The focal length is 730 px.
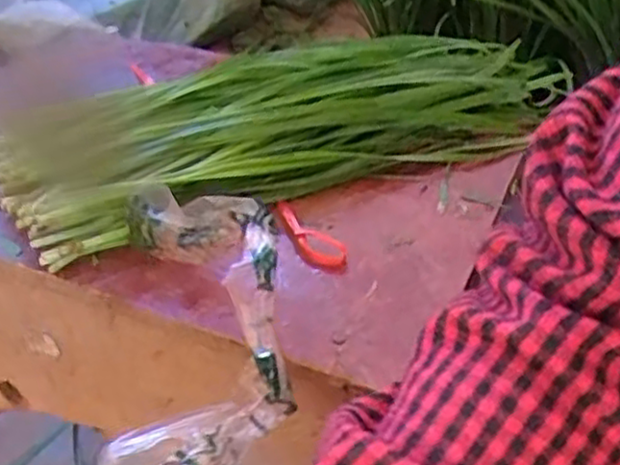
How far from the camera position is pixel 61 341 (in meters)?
0.46

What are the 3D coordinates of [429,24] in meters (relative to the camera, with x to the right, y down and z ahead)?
(0.170, -0.297, 1.049)

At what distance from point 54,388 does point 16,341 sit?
41mm

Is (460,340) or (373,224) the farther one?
(373,224)

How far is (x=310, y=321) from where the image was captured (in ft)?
1.22

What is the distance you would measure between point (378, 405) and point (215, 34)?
165.1 centimetres

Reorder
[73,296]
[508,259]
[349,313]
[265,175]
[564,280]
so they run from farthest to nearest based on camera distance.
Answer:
1. [265,175]
2. [73,296]
3. [349,313]
4. [508,259]
5. [564,280]

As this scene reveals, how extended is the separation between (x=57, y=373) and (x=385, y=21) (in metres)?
0.74

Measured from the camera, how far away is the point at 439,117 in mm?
560

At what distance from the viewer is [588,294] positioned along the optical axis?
261 millimetres

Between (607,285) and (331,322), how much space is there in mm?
152

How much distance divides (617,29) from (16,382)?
2.406 feet

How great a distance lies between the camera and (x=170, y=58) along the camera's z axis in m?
0.74

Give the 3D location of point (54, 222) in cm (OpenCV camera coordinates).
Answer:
(-14.1, -0.6, 40.5)

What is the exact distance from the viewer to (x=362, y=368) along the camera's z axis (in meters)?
0.35

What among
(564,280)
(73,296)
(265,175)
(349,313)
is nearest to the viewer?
(564,280)

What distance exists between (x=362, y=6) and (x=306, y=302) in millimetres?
729

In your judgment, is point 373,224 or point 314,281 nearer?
point 314,281

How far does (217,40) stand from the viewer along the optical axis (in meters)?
1.88

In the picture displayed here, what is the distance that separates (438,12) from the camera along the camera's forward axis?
105.6 centimetres

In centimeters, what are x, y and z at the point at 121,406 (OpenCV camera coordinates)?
(-11.9, 11.1, 46.6)

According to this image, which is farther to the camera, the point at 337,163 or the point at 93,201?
the point at 337,163

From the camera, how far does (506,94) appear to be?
0.60 meters
